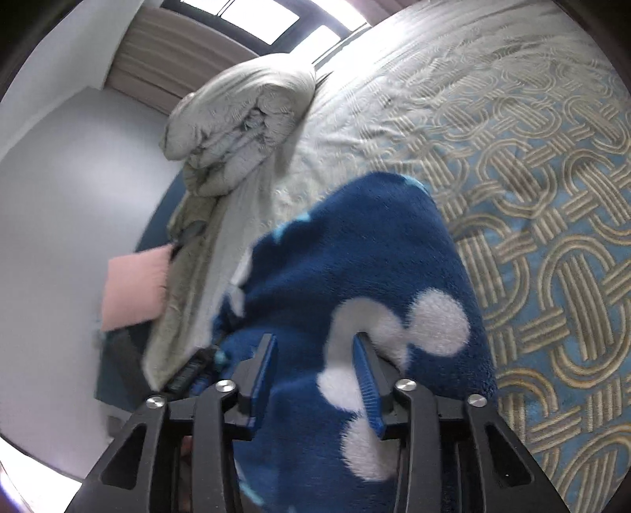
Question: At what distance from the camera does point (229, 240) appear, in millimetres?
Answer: about 656 millimetres

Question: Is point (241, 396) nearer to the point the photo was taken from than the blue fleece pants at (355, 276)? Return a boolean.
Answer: true

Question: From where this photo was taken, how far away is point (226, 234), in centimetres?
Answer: about 70.6 centimetres

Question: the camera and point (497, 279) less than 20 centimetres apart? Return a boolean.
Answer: true

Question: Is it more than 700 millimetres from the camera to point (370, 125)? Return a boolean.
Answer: false

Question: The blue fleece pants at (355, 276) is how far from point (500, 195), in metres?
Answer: about 0.137 metres

